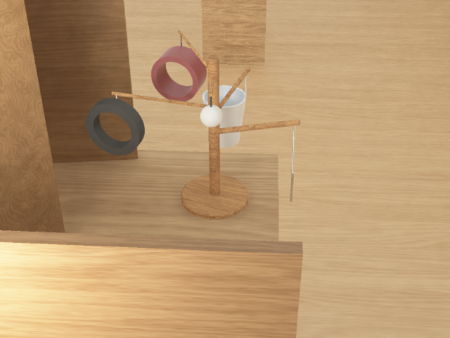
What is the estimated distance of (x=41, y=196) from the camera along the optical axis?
1.24 metres

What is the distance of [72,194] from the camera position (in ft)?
4.85

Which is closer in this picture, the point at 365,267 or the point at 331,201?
the point at 365,267

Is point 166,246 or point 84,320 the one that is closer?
point 166,246

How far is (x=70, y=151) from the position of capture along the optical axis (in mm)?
1553

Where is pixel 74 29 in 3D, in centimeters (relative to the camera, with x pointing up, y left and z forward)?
(27.4, 29.7, 138.7)

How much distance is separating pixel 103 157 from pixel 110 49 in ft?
0.87

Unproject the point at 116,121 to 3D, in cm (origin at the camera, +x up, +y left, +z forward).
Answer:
(10.2, 23.4, 151.6)

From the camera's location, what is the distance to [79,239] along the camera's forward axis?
0.79 metres

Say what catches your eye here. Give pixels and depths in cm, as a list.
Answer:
- ball [211, 115]: 123.3 cm

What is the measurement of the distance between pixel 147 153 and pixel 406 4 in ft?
9.81

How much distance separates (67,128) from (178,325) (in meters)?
0.77

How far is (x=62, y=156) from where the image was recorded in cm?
155.8

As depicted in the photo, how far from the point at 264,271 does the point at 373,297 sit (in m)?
1.54

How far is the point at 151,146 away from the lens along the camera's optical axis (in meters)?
2.95

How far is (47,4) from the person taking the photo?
4.437 feet

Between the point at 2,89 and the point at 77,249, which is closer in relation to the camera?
the point at 77,249

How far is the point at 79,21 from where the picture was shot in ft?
4.52
